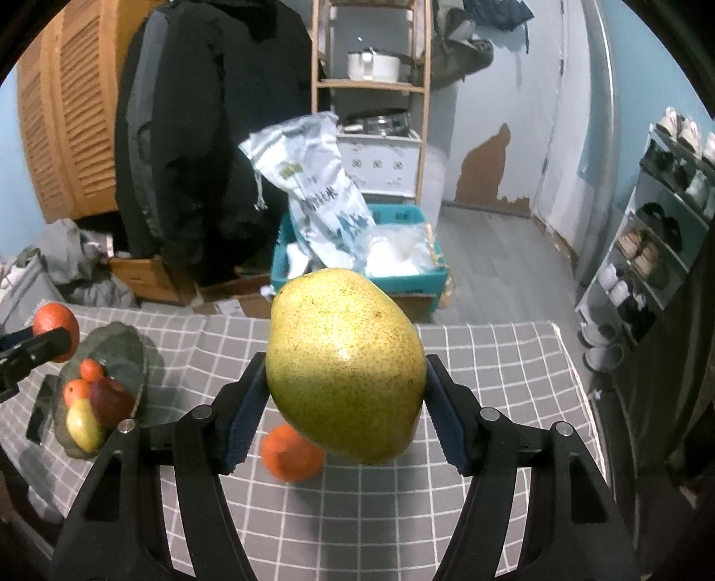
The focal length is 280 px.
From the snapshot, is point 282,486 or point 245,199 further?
point 245,199

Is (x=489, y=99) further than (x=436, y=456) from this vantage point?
Yes

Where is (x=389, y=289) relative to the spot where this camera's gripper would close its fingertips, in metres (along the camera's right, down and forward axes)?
(0.083, -0.036, 0.398)

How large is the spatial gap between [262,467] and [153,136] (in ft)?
2.056

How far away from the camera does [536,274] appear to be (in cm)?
109.3

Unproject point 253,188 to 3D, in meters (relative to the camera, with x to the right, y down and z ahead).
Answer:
(-0.203, -0.222, 0.557)

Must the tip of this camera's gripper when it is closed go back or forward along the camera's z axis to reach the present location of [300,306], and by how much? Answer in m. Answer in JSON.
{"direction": "back", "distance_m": 0.034}

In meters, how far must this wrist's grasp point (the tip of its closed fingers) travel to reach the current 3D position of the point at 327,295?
0.049

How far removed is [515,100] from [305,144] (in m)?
1.363

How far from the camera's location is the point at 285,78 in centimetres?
54.1

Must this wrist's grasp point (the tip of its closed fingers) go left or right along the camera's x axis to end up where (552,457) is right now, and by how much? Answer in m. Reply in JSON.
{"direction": "right", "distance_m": 0.057}

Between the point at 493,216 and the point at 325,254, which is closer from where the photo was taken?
the point at 325,254

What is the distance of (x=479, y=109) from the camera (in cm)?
112.4

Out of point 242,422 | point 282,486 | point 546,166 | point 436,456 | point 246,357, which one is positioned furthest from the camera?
point 546,166

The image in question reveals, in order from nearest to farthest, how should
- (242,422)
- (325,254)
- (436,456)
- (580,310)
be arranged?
1. (242,422)
2. (436,456)
3. (325,254)
4. (580,310)

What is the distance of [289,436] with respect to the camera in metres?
0.245

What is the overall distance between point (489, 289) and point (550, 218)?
0.889 metres

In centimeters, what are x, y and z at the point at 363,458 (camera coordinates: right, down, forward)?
(0.6, 6.0, 8.5)

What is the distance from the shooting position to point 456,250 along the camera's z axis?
1221mm

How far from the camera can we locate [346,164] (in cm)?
66.0

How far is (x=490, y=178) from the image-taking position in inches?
54.90

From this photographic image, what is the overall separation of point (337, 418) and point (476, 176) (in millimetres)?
1691

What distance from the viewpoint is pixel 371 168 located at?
0.666 meters

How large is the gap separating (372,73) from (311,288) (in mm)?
719

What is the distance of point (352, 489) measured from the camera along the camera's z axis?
0.806 ft

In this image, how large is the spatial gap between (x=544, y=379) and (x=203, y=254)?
0.741m

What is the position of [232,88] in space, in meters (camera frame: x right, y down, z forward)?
(-0.235, -0.416, 0.424)
